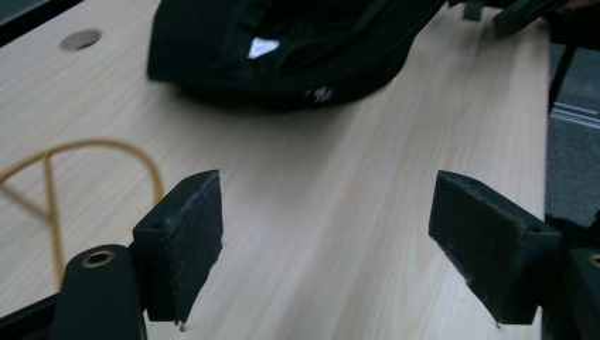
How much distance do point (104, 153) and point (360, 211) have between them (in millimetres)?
228

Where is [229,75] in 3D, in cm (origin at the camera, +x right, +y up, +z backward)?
(-6.5, 8.7, -28.2)

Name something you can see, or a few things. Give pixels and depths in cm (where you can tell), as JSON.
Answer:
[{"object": "wire ring", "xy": [106, 145]}, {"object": "cap", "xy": [283, 48], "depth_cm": 29.4}]

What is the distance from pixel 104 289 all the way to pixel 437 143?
0.260 metres

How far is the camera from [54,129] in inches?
11.54

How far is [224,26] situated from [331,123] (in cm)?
14.6

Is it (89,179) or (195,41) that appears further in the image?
(195,41)

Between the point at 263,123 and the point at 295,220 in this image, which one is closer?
the point at 295,220

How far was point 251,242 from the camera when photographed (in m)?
0.218

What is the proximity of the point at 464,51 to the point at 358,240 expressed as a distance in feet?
0.839

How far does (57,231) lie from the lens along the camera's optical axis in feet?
0.752

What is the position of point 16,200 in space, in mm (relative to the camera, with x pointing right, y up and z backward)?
(-230, -24, -247)

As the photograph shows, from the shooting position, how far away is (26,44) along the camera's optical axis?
0.381 m

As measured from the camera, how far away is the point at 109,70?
344 mm

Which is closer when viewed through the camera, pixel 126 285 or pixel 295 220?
pixel 126 285

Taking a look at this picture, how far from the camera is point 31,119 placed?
30.2 centimetres

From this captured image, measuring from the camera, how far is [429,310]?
0.186 m

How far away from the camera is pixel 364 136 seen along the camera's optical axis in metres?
0.270
